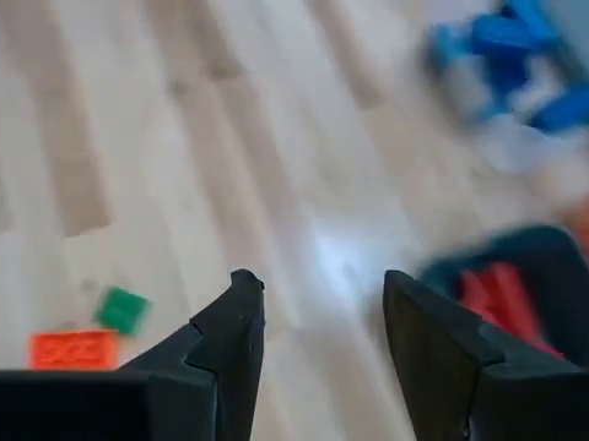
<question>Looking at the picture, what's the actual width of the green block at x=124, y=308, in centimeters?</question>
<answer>approximately 3.3 centimeters</answer>
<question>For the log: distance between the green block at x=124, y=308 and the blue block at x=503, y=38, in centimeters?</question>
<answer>approximately 42.7 centimeters</answer>
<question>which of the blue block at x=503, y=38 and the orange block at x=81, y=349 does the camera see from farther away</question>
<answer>the blue block</answer>
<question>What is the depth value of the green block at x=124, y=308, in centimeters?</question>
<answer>approximately 32.7 centimeters</answer>
